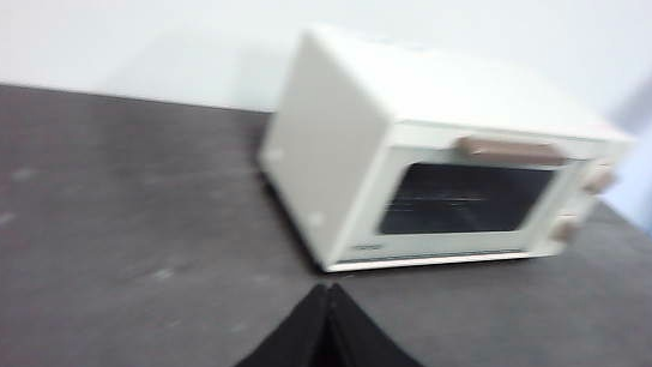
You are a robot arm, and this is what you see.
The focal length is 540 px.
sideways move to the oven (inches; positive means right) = 3.9
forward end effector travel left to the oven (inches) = 14.6
